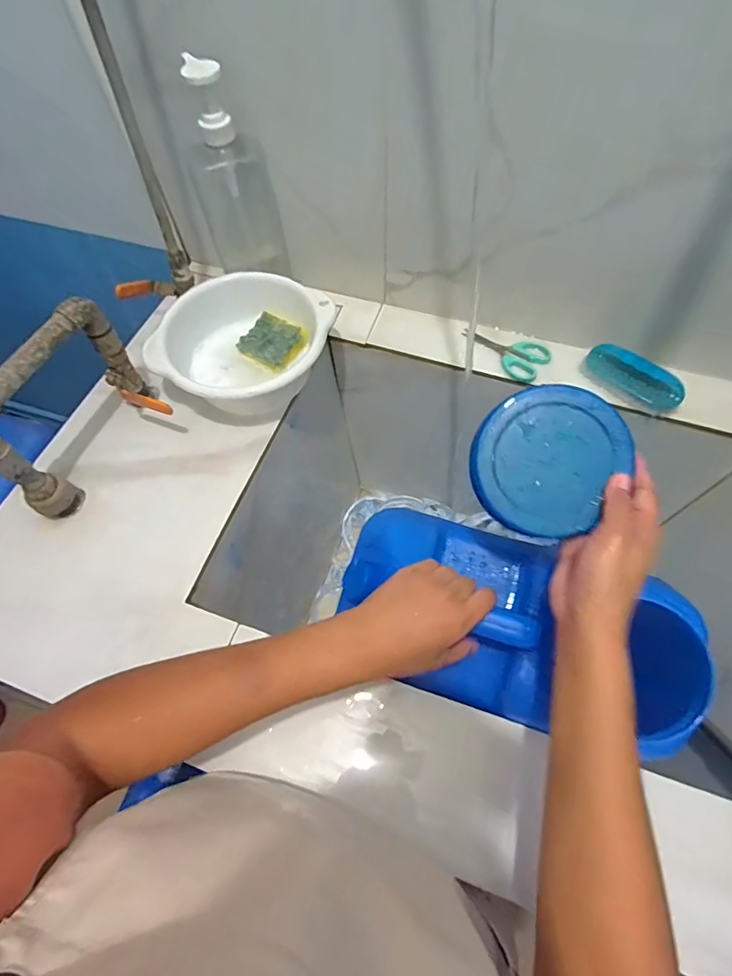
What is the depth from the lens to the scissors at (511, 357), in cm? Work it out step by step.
Edges: (472, 341), (551, 355)
Physical span across the line of sight: about 10.8 cm
Span in pixels = sqrt((551 - 472)^2 + (355 - 341)^2) = 80 px
Focal length: about 470 px
Distance from the camera = focal length * physical span / span in pixels = 470 * 10.8 / 80 = 63.5 cm
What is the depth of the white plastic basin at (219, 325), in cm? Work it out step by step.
Edges: (170, 305), (308, 378)
Physical span across the line of sight: about 19.9 cm
Span in pixels = sqrt((308 - 170)^2 + (378 - 305)^2) = 156 px
Distance from the camera = focal length * physical span / span in pixels = 470 * 19.9 / 156 = 60.0 cm
